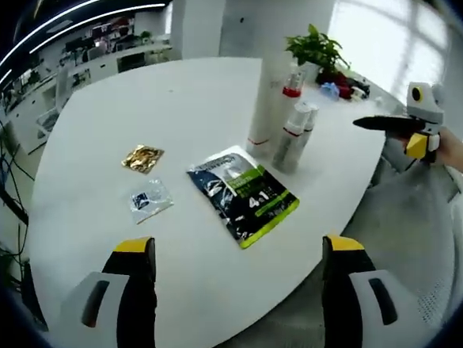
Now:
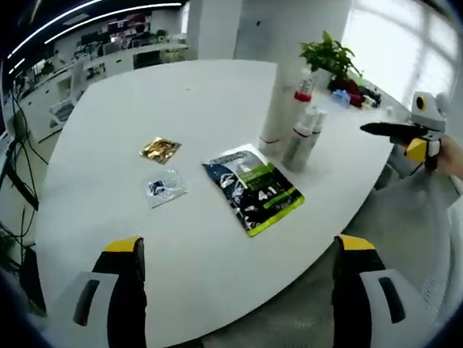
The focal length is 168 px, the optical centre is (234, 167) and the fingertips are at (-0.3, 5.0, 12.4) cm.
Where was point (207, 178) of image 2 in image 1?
[193, 187]
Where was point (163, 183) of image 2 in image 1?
[147, 196]
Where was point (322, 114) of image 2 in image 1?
[314, 110]
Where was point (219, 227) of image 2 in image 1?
[209, 240]
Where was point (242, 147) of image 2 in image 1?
[229, 150]
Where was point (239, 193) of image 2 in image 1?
[228, 201]
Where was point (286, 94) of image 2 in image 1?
[273, 90]
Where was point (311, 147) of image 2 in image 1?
[303, 146]
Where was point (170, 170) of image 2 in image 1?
[153, 180]
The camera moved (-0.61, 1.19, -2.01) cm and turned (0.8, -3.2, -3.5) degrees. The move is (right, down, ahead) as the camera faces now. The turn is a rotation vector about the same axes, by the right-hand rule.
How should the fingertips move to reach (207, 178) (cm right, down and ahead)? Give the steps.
Match in image 1: (193, 187)
Lens distortion: small
Without the rotation = (193, 187) rotated by (-0.8, 3.2, 3.5) degrees = (202, 187)
Shift in y = 187 - 178 = 9 px, too small to triangulate
Depth ≈ 27.2 cm
Right of the camera = (x - centre x) · depth / focal length = (207 - 234) · 27.2 / 168 = -4.4 cm
Down from the camera = (y - centre y) · depth / focal length = (178 - 167) · 27.2 / 168 = 1.8 cm
From the fingertips = (right, down, depth) - fingertips = (-4.4, 1.8, 27.2) - (-0.3, 5.0, 12.4) = (-4.1, -3.2, 14.8) cm
Is that point where the fingertips would close? no
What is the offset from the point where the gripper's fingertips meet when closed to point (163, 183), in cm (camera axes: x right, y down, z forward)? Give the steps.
Match in image 1: (147, 196)
Lens distortion: significant, but it mostly cancels in the depth
Without the rotation = (147, 196) rotated by (-0.8, 3.2, 3.5) degrees = (157, 193)
Shift in y = 193 - 183 = 10 px
Pixels from centre = 193 - 167 = 26 px
Depth = (focal length · move down - pixels from centre · move ahead) / shift = (168 · 1.19 - 26 · (-2.01)) / 10 = (199.92 - (-52.26)) / 10 = 252.18 / 10 = 25.2 cm
Right of the camera ≈ -11.3 cm
Down from the camera ≈ 2.6 cm
From the fingertips = (right, down, depth) - fingertips = (-11.3, 2.6, 25.2) - (-0.3, 5.0, 12.4) = (-11.0, -2.4, 12.8) cm
Is that point where the fingertips would close? no
